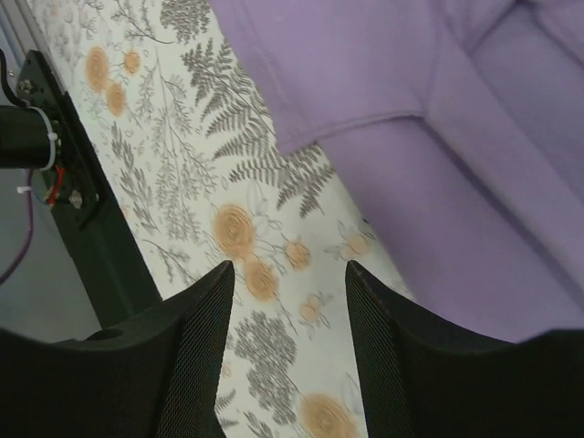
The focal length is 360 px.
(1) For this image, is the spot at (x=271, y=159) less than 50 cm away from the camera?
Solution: Yep
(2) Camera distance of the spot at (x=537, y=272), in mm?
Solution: 161 mm
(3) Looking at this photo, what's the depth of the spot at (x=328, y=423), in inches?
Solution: 9.4 in
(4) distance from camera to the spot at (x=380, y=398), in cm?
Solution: 9.1 cm
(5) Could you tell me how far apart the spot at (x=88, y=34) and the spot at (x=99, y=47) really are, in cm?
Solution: 2.3 cm
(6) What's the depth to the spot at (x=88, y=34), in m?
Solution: 0.331 m
